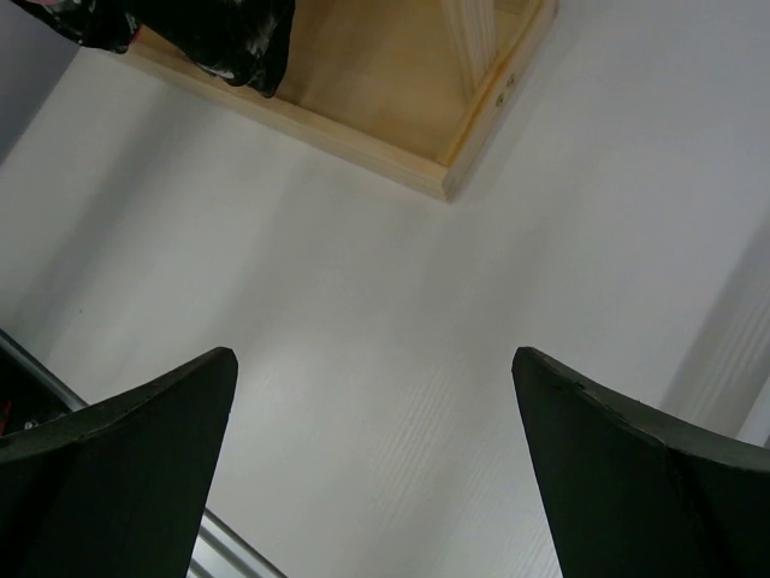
### Given the gripper's current pointing direction, how far ahead of the fingertips is the cloth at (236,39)? Tell me briefly.
Approximately 14.2in.

### In which direction and by how much should the end effector translate sideways to align with the cloth? Tell me briefly.
About 5.0in to the left, I think.

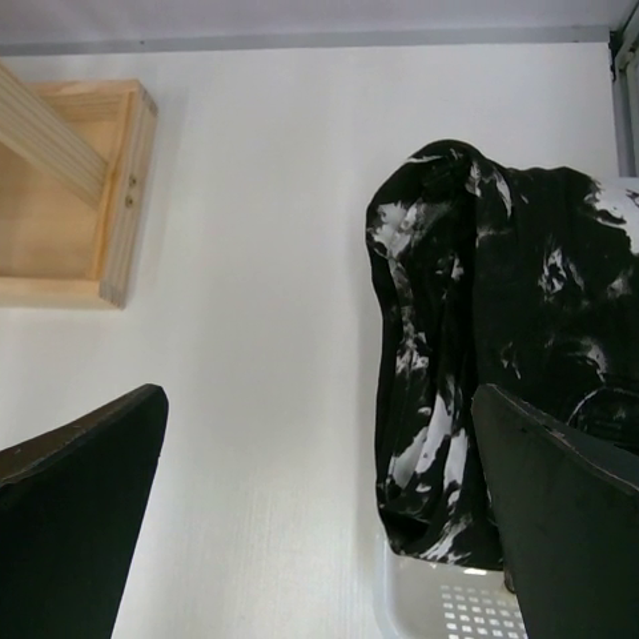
### Given the gripper's current pointing direction, how far ahead of the fingertips is the cloth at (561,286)? Tell me briefly.
Approximately 6.3in.

### In which direction and by how much should the end effector translate sideways to align with the cloth? Tell me briefly.
About 6.2in to the right, I think.

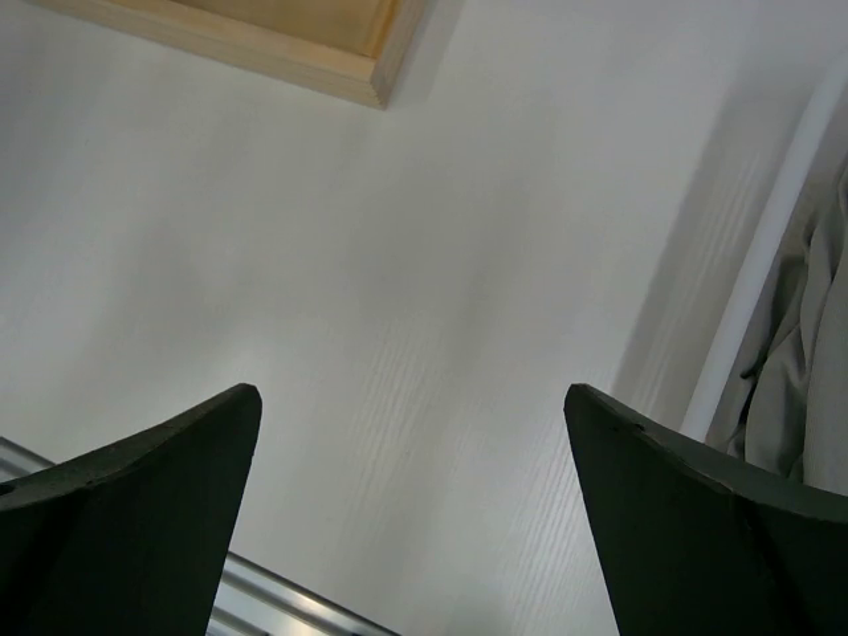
### Given the gripper's current pointing direction, how far ahead of the fingertips is the cloth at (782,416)? Tell me briefly.
Approximately 2.5in.

### In which direction and by how much should the end effector translate sideways to align with the cloth? Tell me briefly.
About 8.1in to the right, I think.

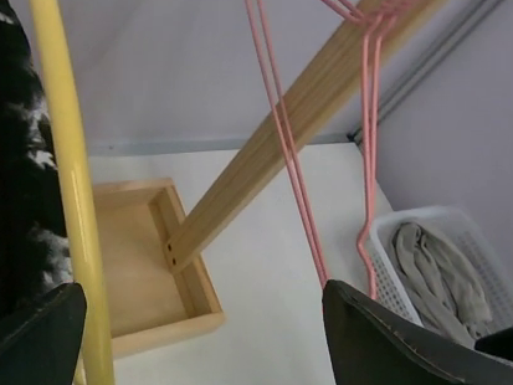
### Given the gripper's current pointing direction, how far ahead of the fingertips is the cloth at (0,158)? Tell me briefly.
Approximately 4.7in.

### In which direction and by how much should the end effector translate sideways to align with the cloth at (0,158)? Tell me briefly.
About 4.4in to the left, I think.

